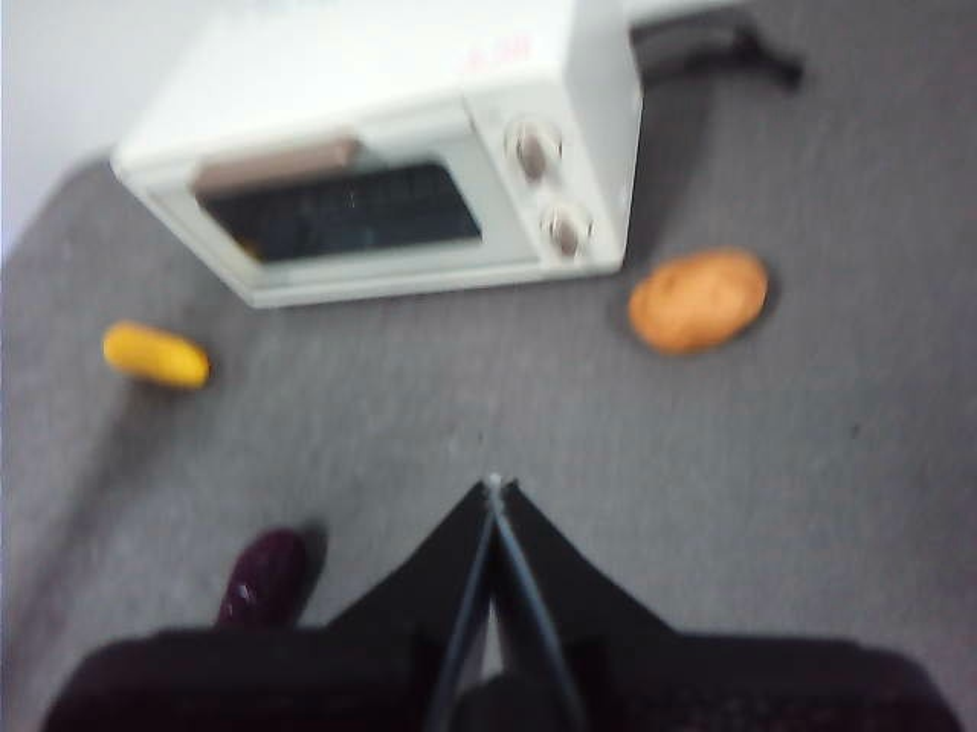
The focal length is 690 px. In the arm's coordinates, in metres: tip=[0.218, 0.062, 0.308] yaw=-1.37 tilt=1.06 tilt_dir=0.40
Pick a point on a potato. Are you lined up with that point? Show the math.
Potato: at (699, 301)
Going straight down, the gripper lands: below the image
Error right in the image ≈ 0.057 m
Error up in the image ≈ 0.250 m
Image right, in the arm's axes = (cos(yaw), sin(yaw)) = (cos(-1.37), sin(-1.37)) = (0.199, -0.980)
Image up, in the arm's axes = (-sin(yaw), cos(yaw)) = (0.980, 0.199)
Move = error right × image right + error up × image up = 0.057 × (0.199, -0.980) + 0.250 × (0.980, 0.199) = (0.256, -0.006) m
Goal = tip + move = (0.218, 0.062) + (0.256, -0.006) = (0.474, 0.056) m
Distance to move = √(0.256² + (-0.006)²) = 0.256 m
Lined up (within 0.02 m)? 0.256 ≥ 0.02, so no
